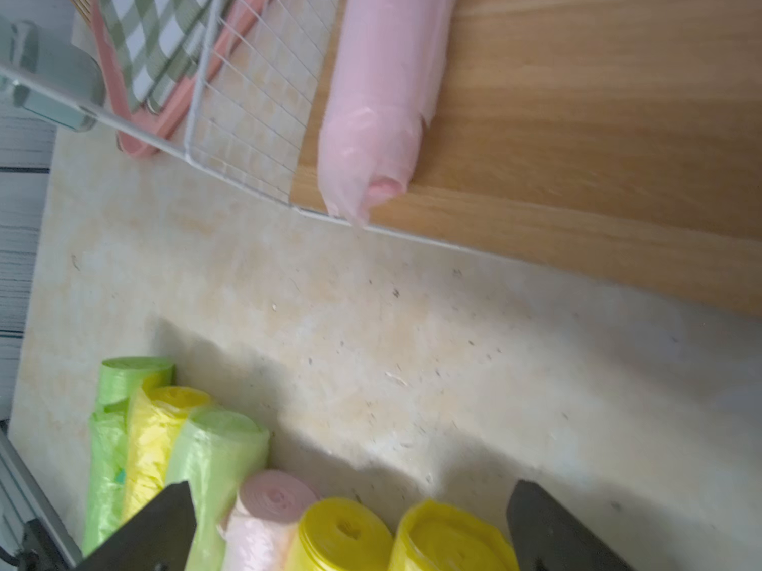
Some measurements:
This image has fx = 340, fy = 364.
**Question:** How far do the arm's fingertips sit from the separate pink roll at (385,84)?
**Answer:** 5.2 in

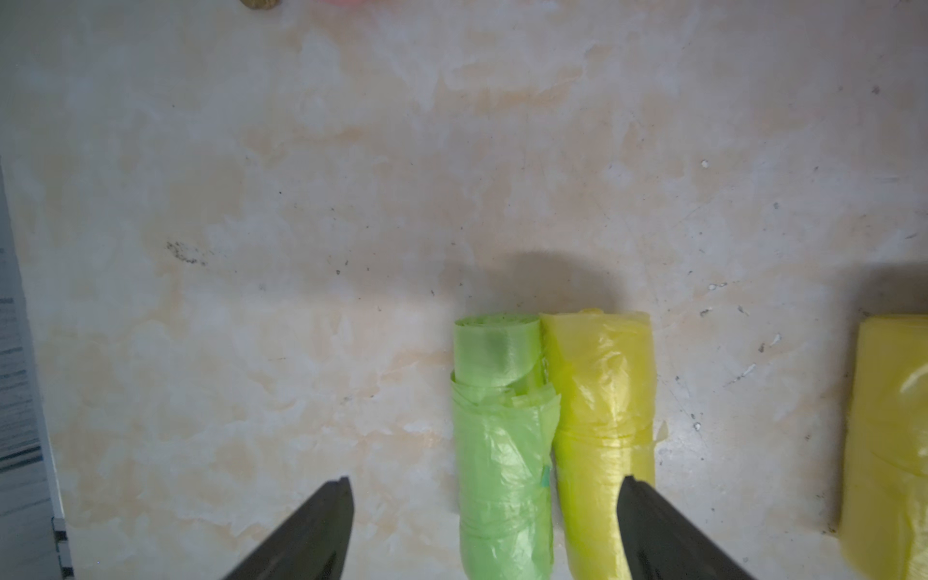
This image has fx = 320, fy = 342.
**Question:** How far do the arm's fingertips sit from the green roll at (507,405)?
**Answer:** 2.2 in

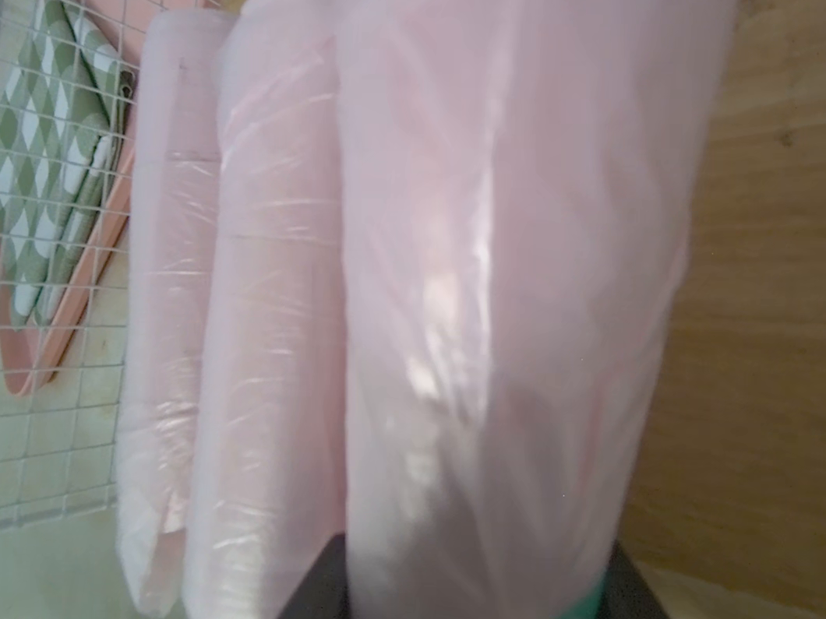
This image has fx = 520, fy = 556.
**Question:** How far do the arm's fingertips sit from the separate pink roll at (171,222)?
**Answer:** 4.3 in

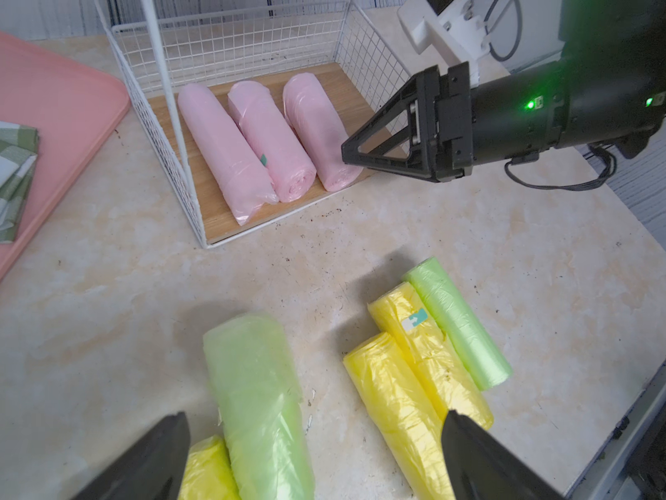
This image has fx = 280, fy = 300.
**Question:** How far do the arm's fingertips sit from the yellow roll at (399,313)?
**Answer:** 7.2 in

